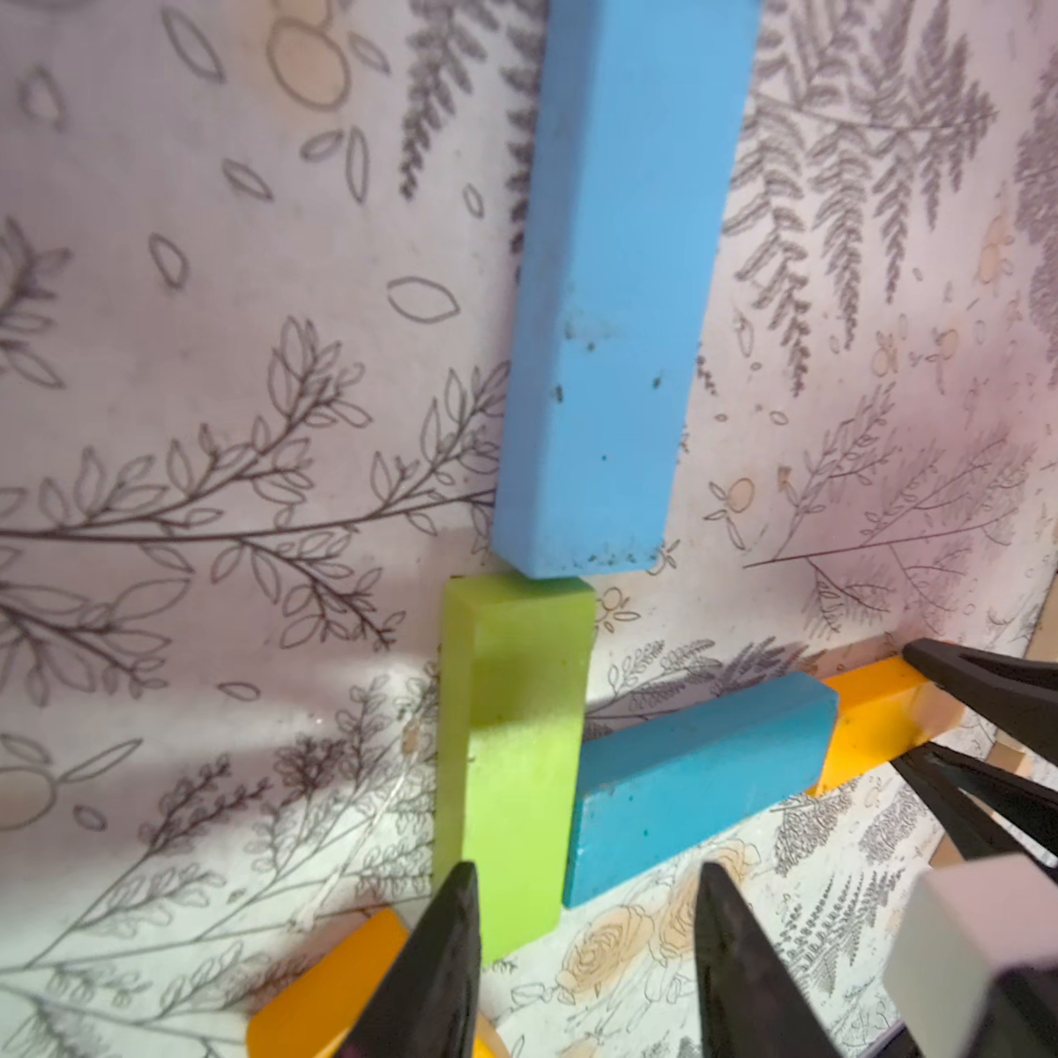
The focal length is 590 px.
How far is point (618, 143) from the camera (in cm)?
7.9
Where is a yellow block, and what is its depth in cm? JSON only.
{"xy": [889, 718], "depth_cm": 19.0}
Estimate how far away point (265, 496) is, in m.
0.080
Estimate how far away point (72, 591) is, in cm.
7.1
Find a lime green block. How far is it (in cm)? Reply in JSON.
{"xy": [518, 626], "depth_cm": 9.7}
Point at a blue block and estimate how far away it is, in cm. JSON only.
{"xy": [647, 63], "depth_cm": 7.8}
